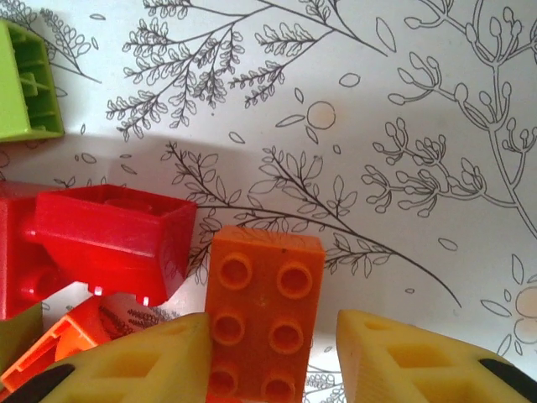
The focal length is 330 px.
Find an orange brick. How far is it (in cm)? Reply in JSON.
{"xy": [265, 274], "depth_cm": 8.8}
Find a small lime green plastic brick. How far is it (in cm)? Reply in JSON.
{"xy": [30, 117], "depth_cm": 10.2}
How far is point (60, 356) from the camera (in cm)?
9.7
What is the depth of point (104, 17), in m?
0.103
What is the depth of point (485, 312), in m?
0.109
